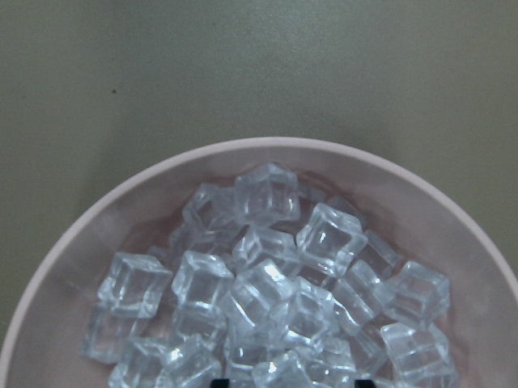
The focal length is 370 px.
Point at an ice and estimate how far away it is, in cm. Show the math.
Location: (422, 288)
Edges: (388, 283), (447, 309)
Span in pixels = sqrt((447 - 388)^2 + (309 - 283)^2) = 64 px
Actual span: about 3.0 cm
Distance from the camera = focal length * actual span / span in pixels = 370 * 3.0 / 64 = 17.3 cm
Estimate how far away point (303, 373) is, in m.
0.163
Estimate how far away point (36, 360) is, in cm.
14.6
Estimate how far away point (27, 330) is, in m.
0.136
